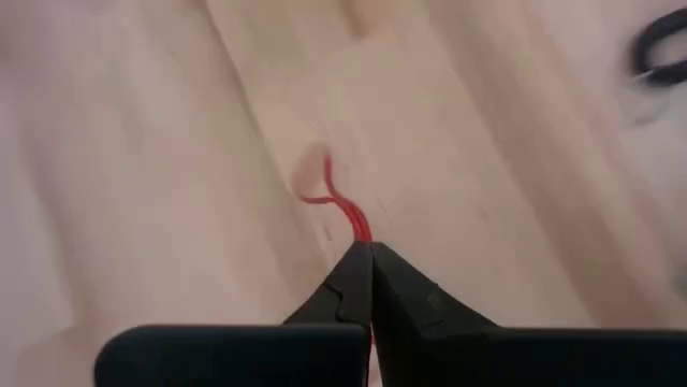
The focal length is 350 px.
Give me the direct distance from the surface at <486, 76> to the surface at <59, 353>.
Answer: Approximately 27.9 cm
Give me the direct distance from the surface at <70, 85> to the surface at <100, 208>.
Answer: Approximately 8.1 cm
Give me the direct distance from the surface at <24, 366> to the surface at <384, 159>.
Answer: Approximately 22.9 cm
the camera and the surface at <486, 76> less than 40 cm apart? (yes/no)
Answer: Yes
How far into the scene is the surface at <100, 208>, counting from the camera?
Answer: Approximately 19.9 cm
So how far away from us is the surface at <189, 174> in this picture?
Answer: Approximately 19.6 cm
